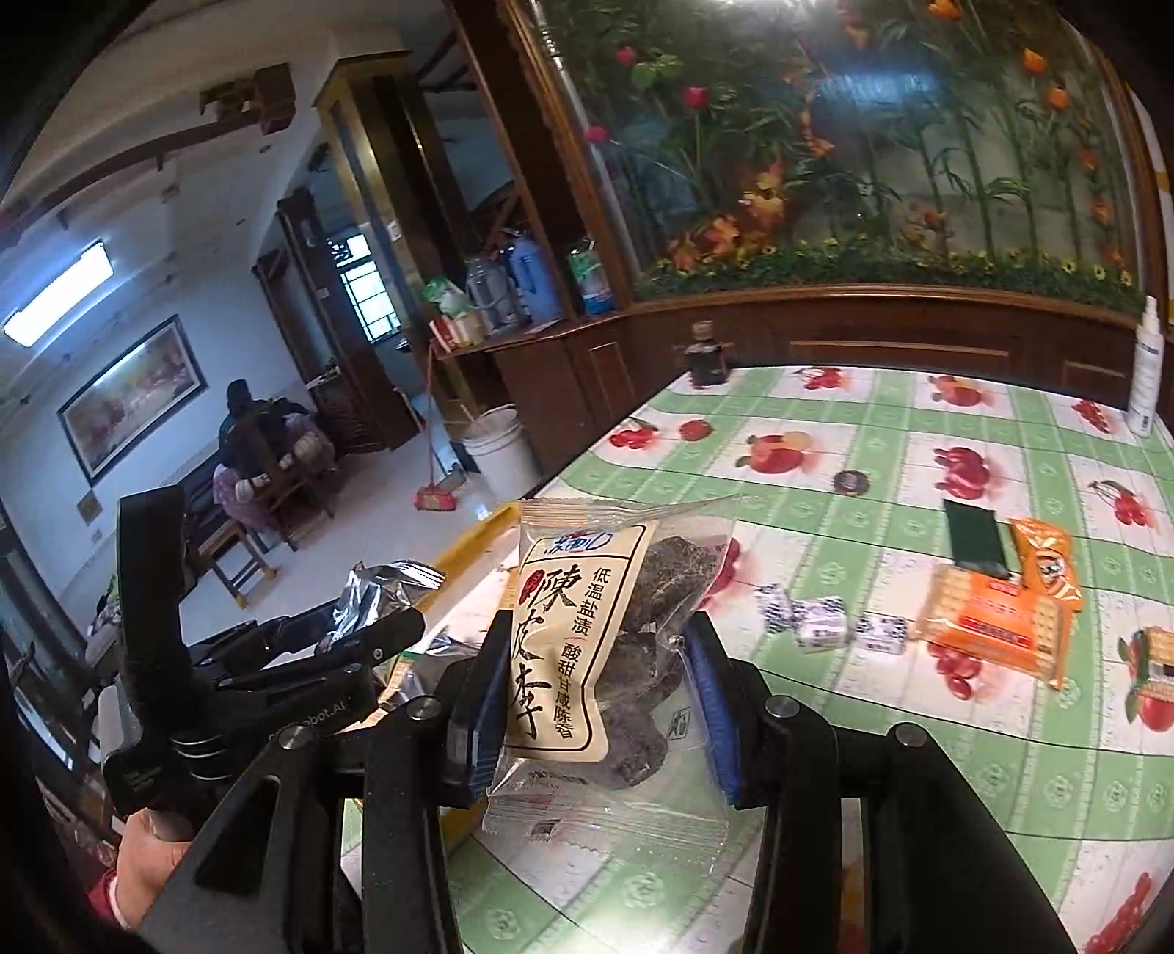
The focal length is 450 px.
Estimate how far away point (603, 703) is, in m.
0.101
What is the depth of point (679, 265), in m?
1.304
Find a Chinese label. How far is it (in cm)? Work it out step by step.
Pixel: (577, 581)
Edges: (513, 623), (612, 643)
Span in the image = sqrt((612 - 513)**2 + (643 - 623)**2) = 101 px
Actual span ~ 2.4 cm
Distance from the camera = focal length * actual span / span in the image = 450 * 2.4 / 101 = 10.7 cm
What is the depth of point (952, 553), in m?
0.267
